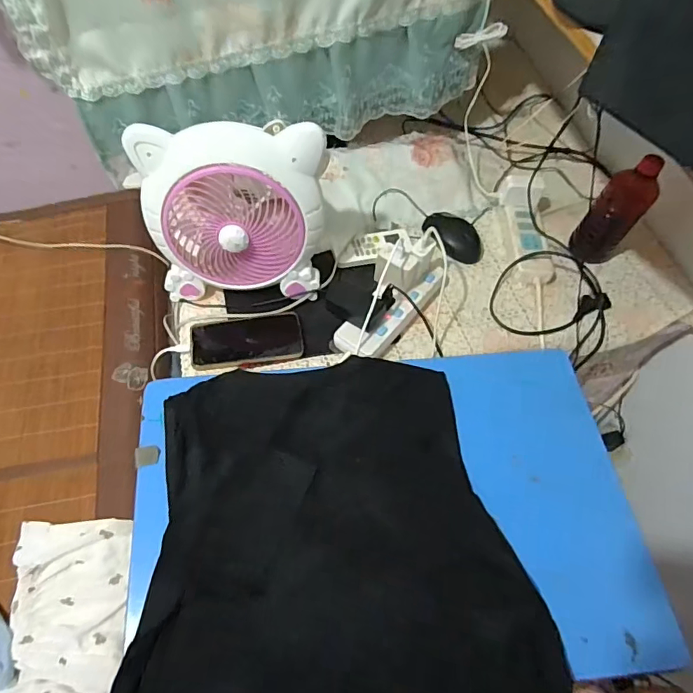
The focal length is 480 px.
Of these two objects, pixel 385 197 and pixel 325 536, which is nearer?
pixel 325 536

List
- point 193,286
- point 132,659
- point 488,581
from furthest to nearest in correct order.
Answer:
point 193,286 > point 488,581 > point 132,659

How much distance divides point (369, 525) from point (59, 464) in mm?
690

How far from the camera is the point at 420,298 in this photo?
2.393ft

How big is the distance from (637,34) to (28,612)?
1.071 m

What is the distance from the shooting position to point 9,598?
0.752 metres

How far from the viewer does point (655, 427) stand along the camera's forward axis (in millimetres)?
905

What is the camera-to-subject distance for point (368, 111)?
83.6cm

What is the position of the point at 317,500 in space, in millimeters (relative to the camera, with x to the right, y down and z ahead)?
(-38, 189, 568)

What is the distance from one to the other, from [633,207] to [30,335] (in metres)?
1.188

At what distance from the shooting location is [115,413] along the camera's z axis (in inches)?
37.24

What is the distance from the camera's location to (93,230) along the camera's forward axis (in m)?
1.362

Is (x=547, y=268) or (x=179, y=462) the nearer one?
(x=179, y=462)

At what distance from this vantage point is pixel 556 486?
591mm

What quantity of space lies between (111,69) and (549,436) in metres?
0.768

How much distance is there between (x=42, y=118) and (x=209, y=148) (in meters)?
0.816

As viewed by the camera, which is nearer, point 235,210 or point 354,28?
point 235,210

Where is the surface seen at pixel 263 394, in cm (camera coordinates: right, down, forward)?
(-11.1, 6.4, 61.7)

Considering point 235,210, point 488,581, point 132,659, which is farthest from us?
point 235,210

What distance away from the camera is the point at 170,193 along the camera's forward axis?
59.4cm

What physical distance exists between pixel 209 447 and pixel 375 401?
0.734 feet

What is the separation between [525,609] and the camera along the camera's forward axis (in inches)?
20.03

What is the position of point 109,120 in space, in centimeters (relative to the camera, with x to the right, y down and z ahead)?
(-35.4, -33.2, 70.3)
